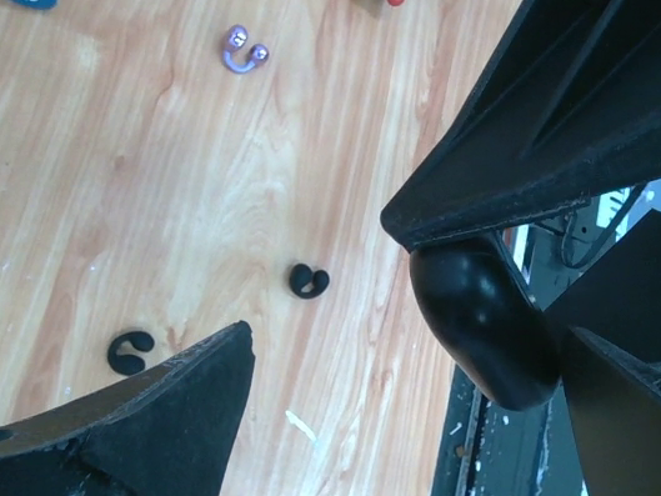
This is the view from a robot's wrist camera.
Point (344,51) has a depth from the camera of 0.402 meters.
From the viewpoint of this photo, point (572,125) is 0.104 meters away.
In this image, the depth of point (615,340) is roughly 0.151 meters.
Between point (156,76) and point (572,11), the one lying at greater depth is point (156,76).
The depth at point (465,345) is 0.122 meters.
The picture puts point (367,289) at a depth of 0.389 meters.
